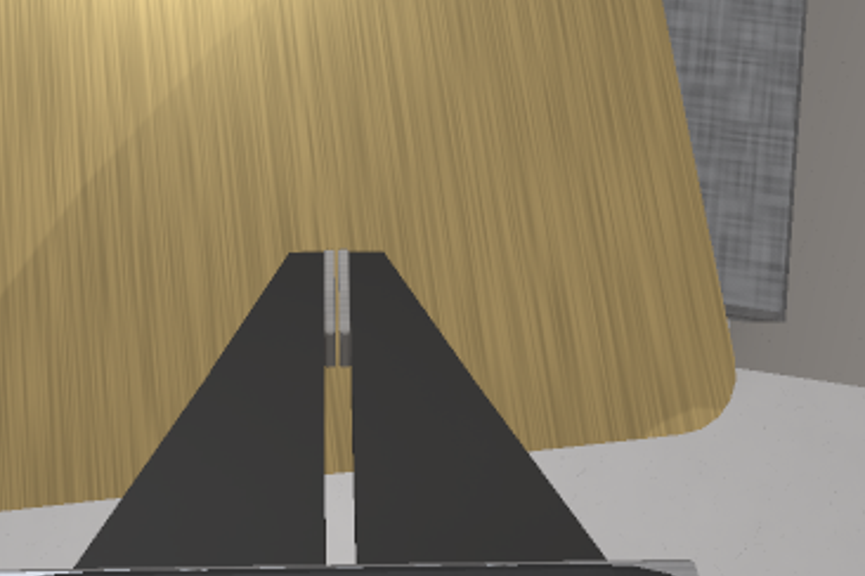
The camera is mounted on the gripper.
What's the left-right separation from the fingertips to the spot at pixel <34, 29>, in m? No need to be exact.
left by 0.08m
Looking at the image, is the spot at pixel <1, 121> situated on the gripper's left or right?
left
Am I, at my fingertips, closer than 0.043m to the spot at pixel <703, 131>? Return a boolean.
false
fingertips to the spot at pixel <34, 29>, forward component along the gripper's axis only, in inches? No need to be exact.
3in
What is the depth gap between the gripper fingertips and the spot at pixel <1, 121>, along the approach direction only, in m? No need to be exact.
0.07m
